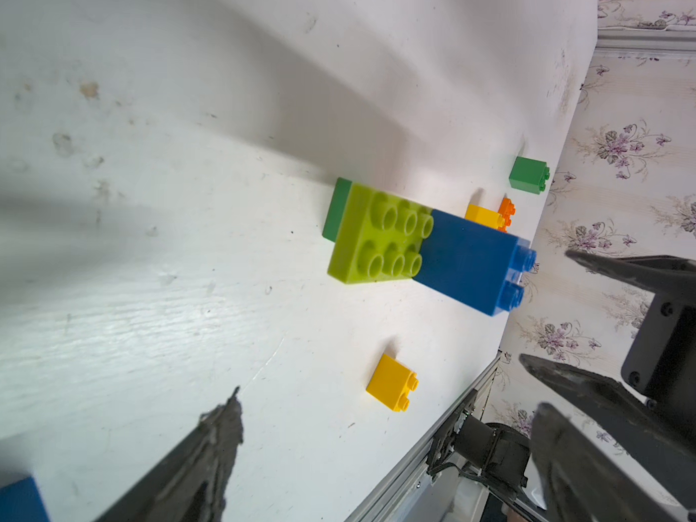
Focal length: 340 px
On the horizontal axis of the image, the blue brick near (477, 258) is positioned relative to the gripper on the right.
The blue brick near (477, 258) is offset from the green brick near (387, 225), in the camera's directions, by 38mm to the right, 13mm down and 22mm forward.
